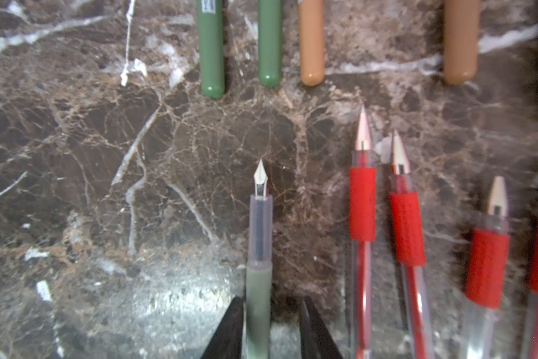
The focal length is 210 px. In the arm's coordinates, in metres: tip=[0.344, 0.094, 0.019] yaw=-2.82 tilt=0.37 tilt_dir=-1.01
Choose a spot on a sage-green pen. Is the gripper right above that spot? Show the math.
Sage-green pen: at (210, 25)
Spot straight below the gripper: (267, 292)
Offset right in the image ≈ -0.025 m
Offset up in the image ≈ 0.109 m
Image right, in the arm's axes = (cos(yaw), sin(yaw)) = (cos(-2.82), sin(-2.82)) = (-0.949, -0.316)
Image up, in the arm's axes = (-sin(yaw), cos(yaw)) = (0.316, -0.949)
Move = offset right * image right + offset up * image up = -0.025 * (-0.949, -0.316) + 0.109 * (0.316, -0.949) = (0.058, -0.096) m
New position = tip + move = (0.344, 0.094) + (0.058, -0.096) = (0.402, -0.002) m
Length of the move = sqrt(0.058^2 + (-0.096)^2) = 0.112 m
Lined up (within 0.02 m)? 0.112 >= 0.02, so no
